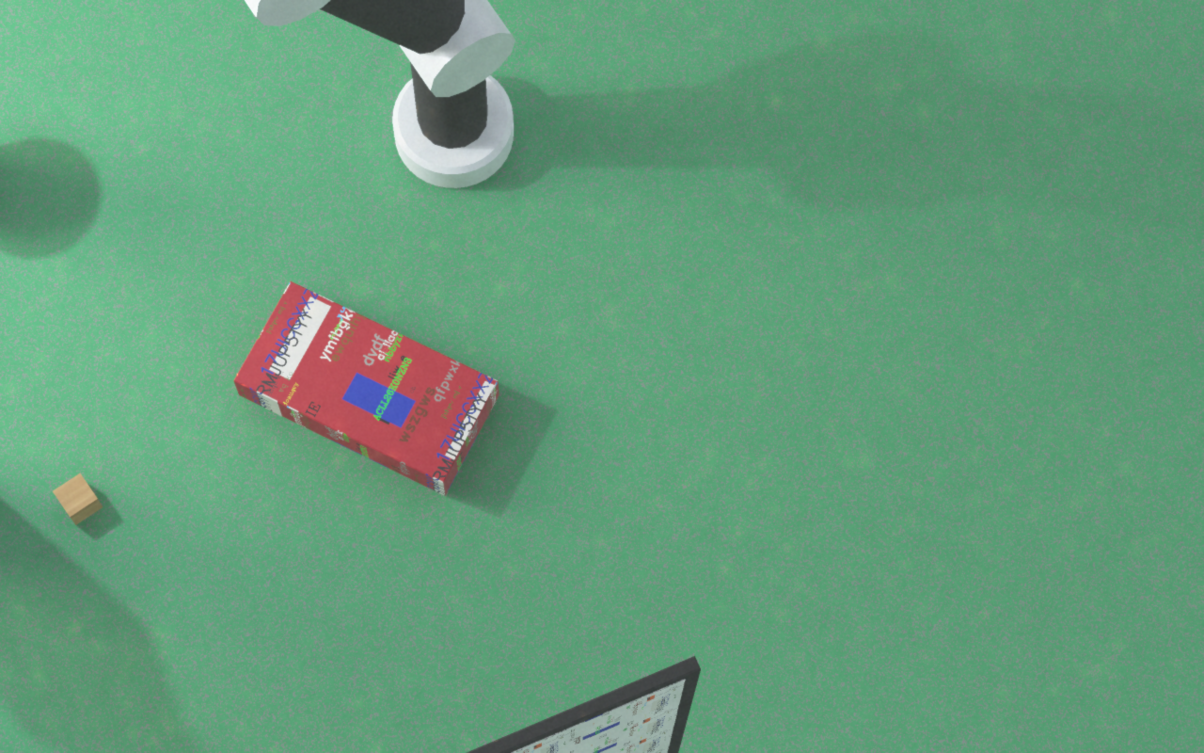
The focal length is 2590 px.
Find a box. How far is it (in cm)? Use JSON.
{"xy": [367, 388], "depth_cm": 185.7}
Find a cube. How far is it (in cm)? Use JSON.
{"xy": [77, 499], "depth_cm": 184.0}
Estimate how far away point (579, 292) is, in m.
1.920
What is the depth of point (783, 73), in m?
1.978
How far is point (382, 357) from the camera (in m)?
1.864
